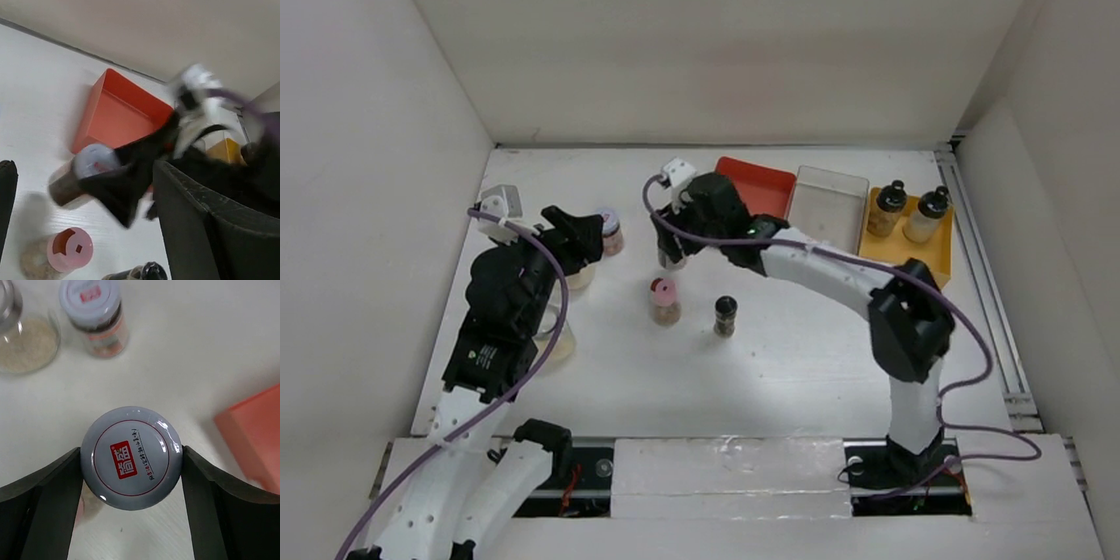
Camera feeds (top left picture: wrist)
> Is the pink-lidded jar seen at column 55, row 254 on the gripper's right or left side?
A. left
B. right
A
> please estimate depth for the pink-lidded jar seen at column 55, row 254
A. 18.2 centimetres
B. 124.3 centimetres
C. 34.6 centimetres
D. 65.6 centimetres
C
